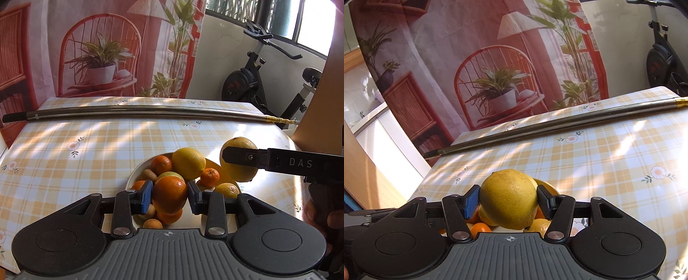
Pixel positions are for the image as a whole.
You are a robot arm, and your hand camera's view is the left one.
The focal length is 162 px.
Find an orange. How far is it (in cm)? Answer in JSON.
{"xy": [170, 197], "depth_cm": 12.9}
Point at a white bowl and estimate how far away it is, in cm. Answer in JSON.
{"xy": [134, 172], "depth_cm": 26.0}
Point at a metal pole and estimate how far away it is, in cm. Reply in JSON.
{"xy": [138, 111], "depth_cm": 43.9}
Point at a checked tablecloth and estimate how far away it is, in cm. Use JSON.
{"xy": [103, 155], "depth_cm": 31.5}
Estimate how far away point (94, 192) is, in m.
0.246
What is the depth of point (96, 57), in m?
0.571
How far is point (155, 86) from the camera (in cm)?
95.3
